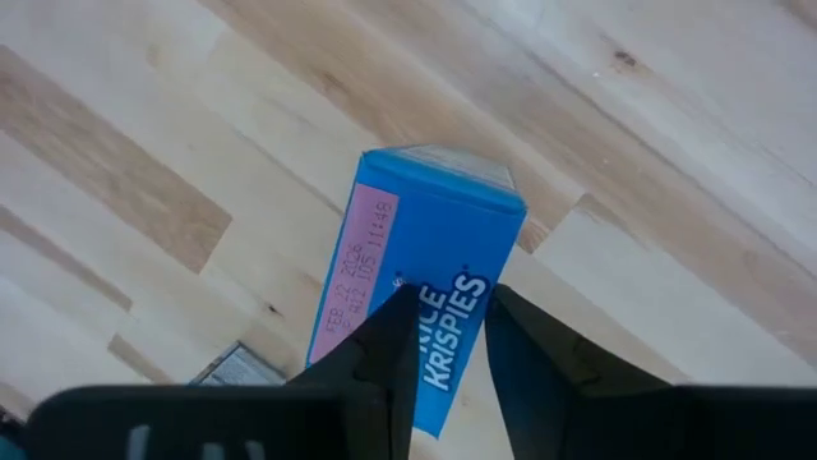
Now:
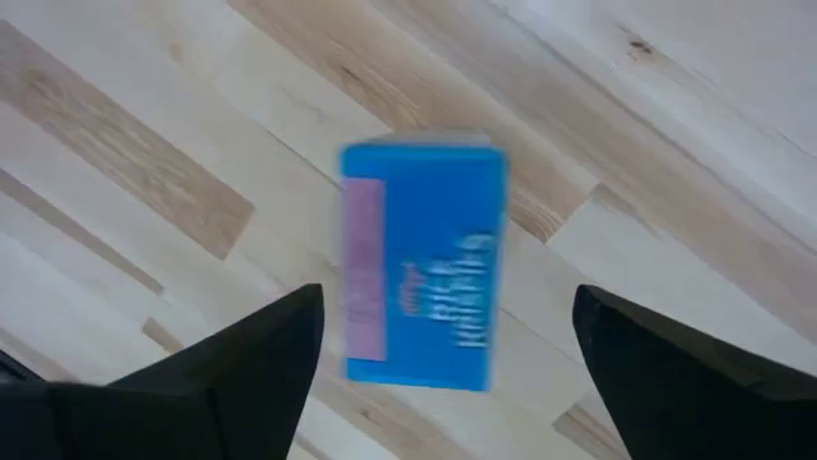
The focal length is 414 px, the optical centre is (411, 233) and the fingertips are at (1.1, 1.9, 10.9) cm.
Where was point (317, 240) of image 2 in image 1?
[297, 254]
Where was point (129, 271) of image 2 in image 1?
[97, 286]
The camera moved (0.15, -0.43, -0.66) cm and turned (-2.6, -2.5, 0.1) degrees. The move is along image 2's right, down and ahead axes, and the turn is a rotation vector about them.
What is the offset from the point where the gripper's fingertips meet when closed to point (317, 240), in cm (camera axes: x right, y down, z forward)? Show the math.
Same point in image 1: (297, 254)
Lens distortion: small
Without the rotation = (297, 254) rotated by (2.6, 2.5, -0.1) degrees = (316, 235)
Parallax in y = 235 - 240 = -5 px, too small to triangulate
Depth by eye: about 24.8 cm
Right of the camera = (x - centre x) * depth / focal length = (317 - 411) * 24.8 / 414 = -5.6 cm
Down from the camera = (y - centre y) * depth / focal length = (240 - 233) * 24.8 / 414 = 0.4 cm
Offset = (right, down, depth) - fingertips = (-5.6, 0.4, 24.8) - (1.1, 1.9, 10.9) = (-6.7, -1.5, 13.9) cm
Would the fingertips close on that exact spot? no
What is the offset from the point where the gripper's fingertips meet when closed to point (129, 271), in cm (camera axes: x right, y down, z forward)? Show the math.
Same point in image 1: (97, 286)
Lens distortion: small
Without the rotation = (97, 286) rotated by (2.6, 2.5, -0.1) degrees = (126, 266)
Parallax in y = 266 - 271 = -5 px, too small to triangulate
Depth by eye: about 27.8 cm
Right of the camera: about -19.2 cm
Down from the camera: about 2.6 cm
Offset = (right, down, depth) - fingertips = (-19.2, 2.6, 27.8) - (1.1, 1.9, 10.9) = (-20.3, 0.7, 16.9) cm
Would the fingertips close on that exact spot? no
